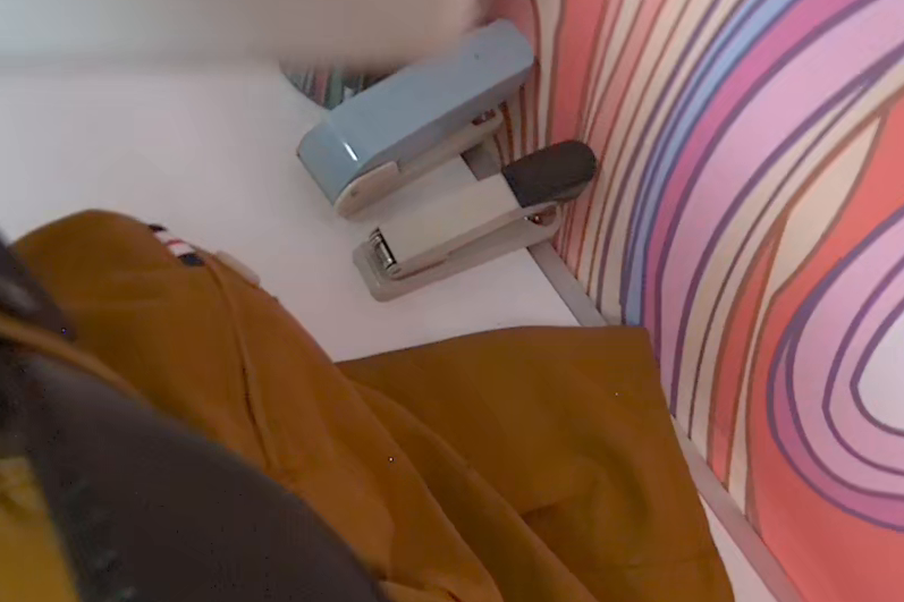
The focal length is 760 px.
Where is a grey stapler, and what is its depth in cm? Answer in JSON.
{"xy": [424, 115], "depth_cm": 42.1}
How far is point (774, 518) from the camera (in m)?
0.510
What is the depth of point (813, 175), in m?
0.400
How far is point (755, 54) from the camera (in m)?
0.393
